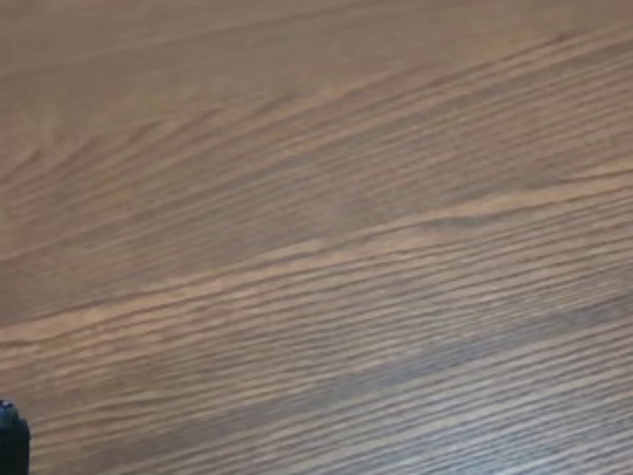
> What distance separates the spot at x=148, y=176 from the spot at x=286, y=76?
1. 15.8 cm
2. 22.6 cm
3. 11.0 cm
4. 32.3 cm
3
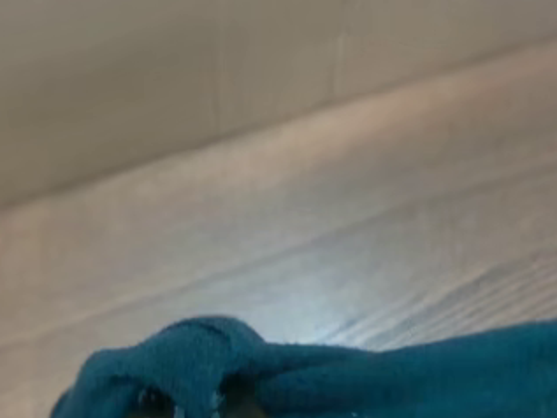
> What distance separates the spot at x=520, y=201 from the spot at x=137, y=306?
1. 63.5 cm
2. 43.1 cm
2
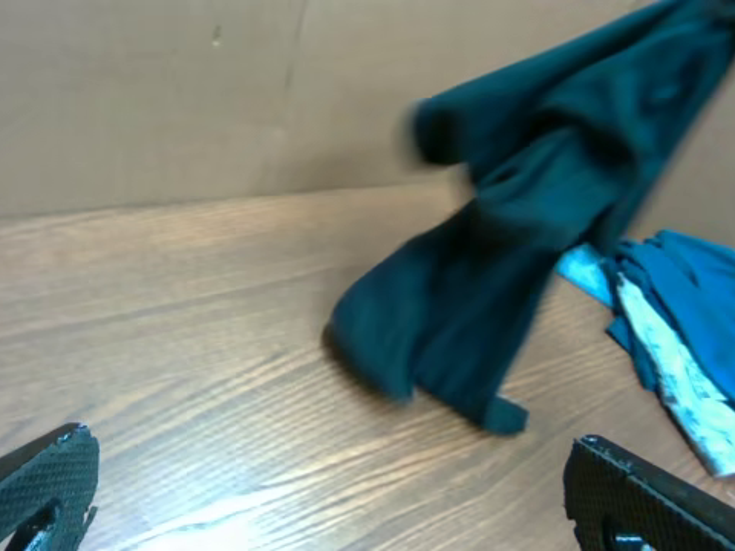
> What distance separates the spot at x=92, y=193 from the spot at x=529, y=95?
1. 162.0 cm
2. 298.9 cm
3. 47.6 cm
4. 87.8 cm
3
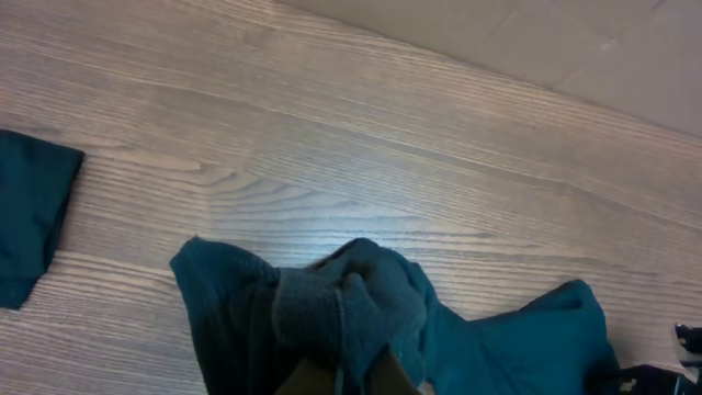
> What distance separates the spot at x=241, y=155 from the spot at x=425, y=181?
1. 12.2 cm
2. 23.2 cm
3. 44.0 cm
2
